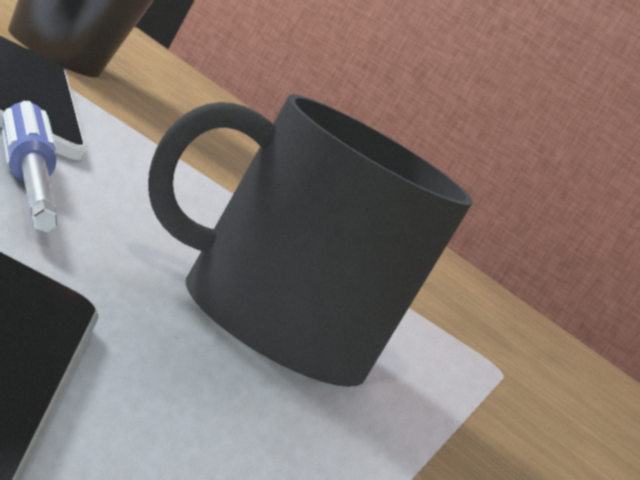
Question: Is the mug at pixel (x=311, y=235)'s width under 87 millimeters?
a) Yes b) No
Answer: b)

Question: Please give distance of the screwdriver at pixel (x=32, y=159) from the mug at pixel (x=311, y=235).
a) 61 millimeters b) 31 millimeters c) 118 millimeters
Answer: c)

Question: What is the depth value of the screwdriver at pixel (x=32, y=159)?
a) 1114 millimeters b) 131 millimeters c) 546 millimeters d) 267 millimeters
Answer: c)

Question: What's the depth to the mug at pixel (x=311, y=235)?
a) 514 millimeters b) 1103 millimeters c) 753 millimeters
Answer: a)

